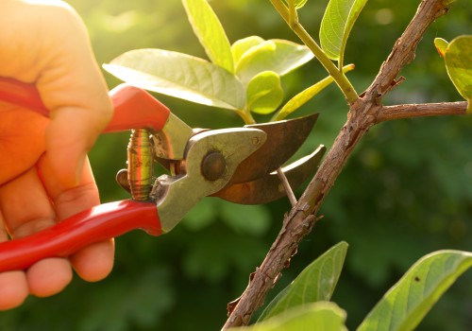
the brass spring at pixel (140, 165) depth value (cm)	51.9
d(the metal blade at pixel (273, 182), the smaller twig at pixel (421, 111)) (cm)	9.6
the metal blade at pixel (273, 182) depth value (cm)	55.5
